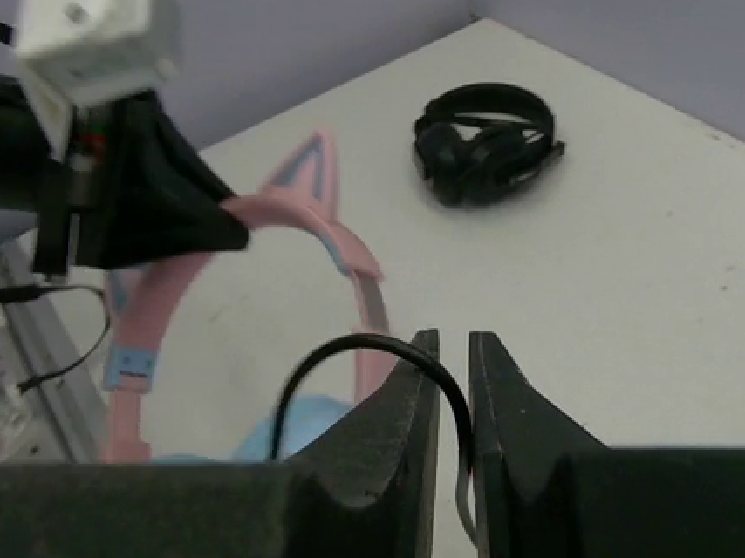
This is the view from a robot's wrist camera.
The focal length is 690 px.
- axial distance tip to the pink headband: 14.9 cm
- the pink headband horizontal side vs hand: left
